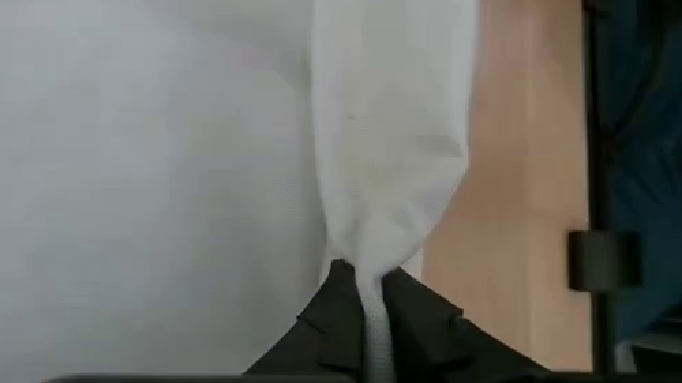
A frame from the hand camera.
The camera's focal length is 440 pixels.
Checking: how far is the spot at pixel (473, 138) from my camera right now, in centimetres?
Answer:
16.6 centimetres
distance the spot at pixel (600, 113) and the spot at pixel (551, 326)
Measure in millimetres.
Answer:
105 millimetres
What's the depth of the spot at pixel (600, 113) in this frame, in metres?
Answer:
0.217 metres
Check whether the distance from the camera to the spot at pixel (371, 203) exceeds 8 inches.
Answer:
no
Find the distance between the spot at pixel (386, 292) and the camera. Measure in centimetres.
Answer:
8.5 centimetres
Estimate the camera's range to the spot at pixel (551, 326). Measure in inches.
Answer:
7.3 inches
